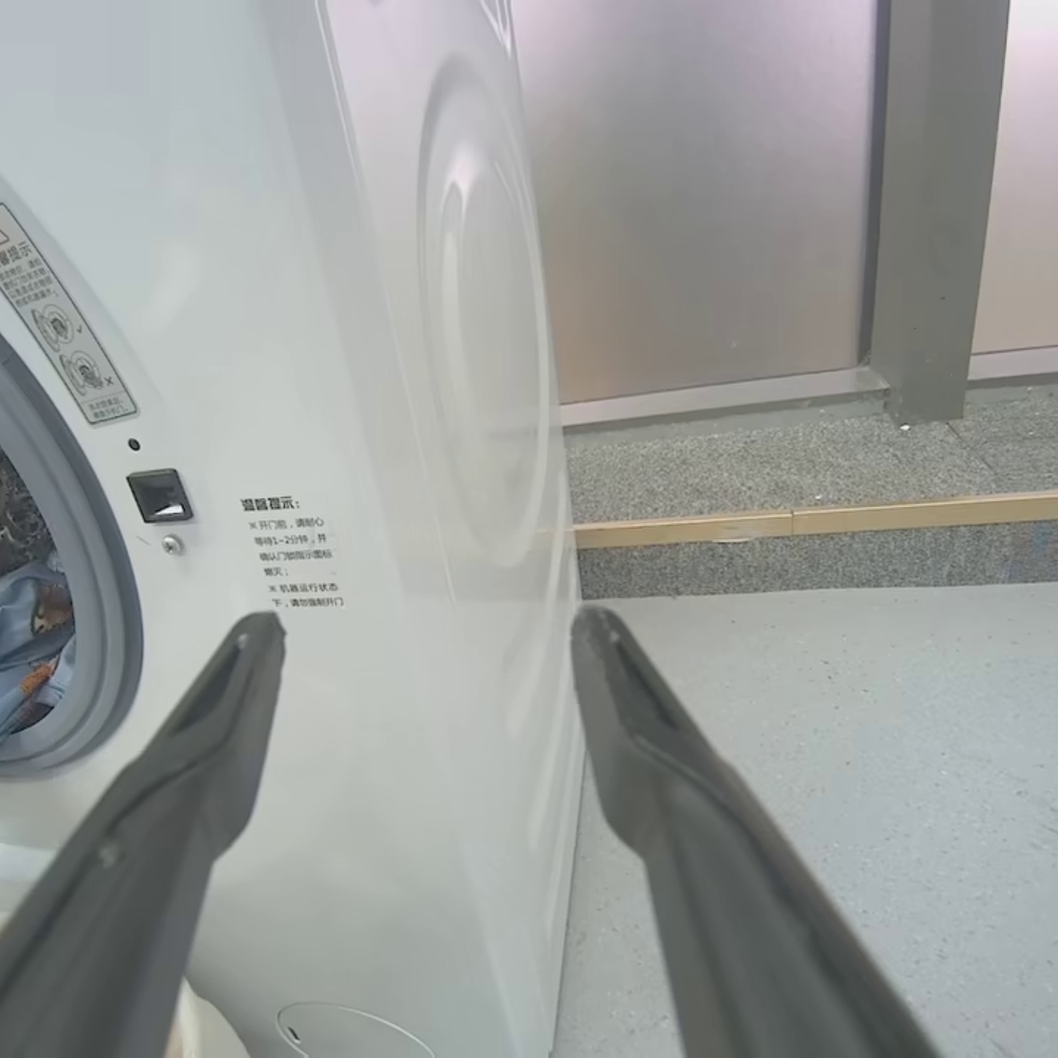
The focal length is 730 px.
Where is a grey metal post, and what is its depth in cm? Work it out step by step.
Pixel: (905, 252)
Edge pixels: (872, 206), (988, 213)
Span in pixels = √((988 − 872)² + (213 − 206)²) = 116 px
Actual span ≈ 15.1 cm
Depth = focal length × actual span ÷ span in pixels = 730 × 15.1 ÷ 116 = 95.0 cm
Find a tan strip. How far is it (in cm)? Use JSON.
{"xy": [814, 519], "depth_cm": 89.0}
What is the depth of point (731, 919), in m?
0.067
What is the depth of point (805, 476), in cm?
96.4
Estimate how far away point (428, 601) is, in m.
0.297
